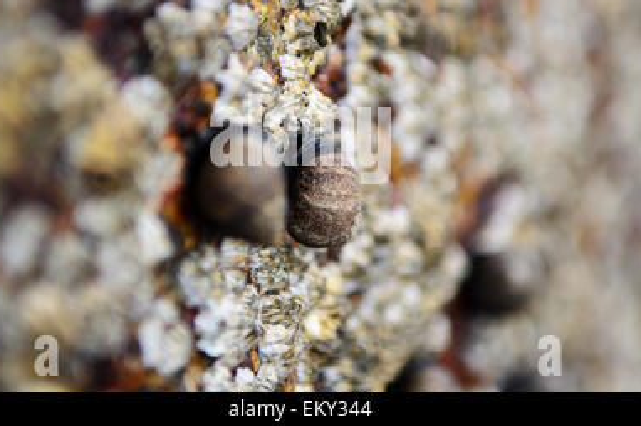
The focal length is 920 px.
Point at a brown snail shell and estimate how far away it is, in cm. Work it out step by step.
Pixel: (242, 192)
Edges: (225, 129), (259, 242)
Size in pixels = √((259 − 225)² + (242 − 129)²) = 118 px
Real size ≈ 1.6 cm
Depth = focal length × real size ÷ size in pixels = 920 × 1.6 ÷ 118 = 12.5 cm
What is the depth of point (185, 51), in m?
0.127
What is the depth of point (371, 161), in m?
0.151
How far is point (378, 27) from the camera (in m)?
0.155
